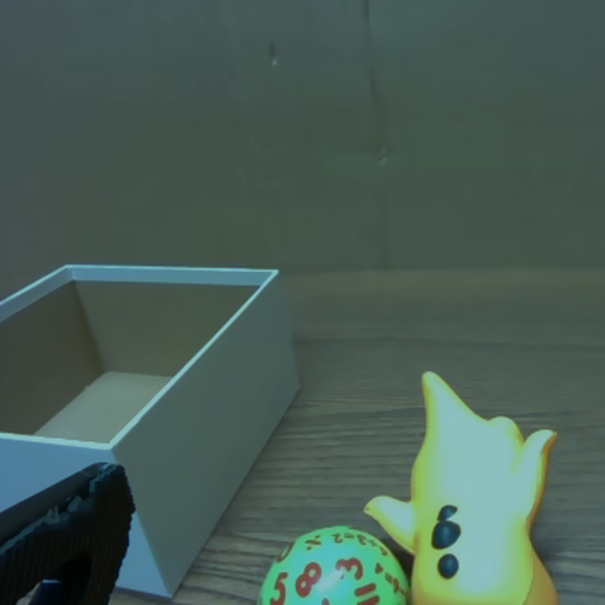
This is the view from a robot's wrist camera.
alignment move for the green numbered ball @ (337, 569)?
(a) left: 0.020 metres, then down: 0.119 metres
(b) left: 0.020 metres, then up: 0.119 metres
(a)
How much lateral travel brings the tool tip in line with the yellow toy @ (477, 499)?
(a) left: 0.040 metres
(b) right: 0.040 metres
(b)
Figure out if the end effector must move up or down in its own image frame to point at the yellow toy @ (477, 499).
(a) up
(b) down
(b)
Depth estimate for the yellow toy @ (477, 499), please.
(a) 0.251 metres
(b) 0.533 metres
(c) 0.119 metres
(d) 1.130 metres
(a)
